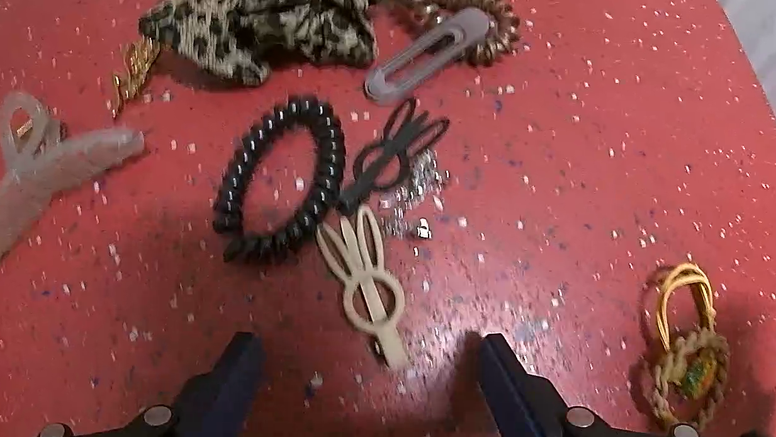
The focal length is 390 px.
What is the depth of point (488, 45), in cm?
14.3
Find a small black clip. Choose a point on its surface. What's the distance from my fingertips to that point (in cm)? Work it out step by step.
Where the fingertips would meet: at (367, 339), depth ≈ 13.1 cm
Small black clip: at (396, 141), depth ≈ 14.0 cm
Forward = object depth - fingertip depth = 14.0 - 13.1 = 0.9 cm
Right of the fingertips ≈ 1.1 cm
Down from the fingertips ≈ -7.0 cm
Distance = √(forward² + right² + down²) = √(0.9² + 1.1² + (-7.0)²) = 7.1 cm
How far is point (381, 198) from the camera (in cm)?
13.5
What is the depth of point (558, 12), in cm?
16.8
